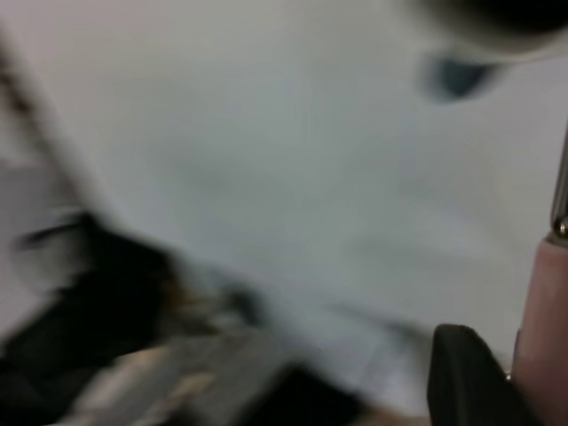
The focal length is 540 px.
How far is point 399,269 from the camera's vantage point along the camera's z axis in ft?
1.39

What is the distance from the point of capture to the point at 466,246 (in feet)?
1.19

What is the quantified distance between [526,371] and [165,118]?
18.63 inches

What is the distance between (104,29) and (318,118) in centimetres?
25.6

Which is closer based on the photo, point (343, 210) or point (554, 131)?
point (554, 131)

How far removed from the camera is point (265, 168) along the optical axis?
473mm

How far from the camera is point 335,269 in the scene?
19.04 inches

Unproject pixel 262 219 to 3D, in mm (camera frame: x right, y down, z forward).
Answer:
(-17, 2, 526)

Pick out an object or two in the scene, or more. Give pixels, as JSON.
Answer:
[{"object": "cup", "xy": [497, 18]}, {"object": "pink handle", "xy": [543, 329]}]

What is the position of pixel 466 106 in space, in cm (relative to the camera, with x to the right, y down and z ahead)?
(10.6, -6.3, 30.7)

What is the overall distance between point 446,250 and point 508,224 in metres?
0.06

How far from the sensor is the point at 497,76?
285mm

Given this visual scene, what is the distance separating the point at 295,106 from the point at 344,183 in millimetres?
68

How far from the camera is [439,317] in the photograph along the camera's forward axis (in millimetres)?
423

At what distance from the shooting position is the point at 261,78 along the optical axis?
0.41m

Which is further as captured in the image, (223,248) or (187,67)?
(223,248)

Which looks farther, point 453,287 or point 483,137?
point 453,287

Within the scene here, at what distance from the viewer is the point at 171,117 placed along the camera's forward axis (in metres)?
0.53
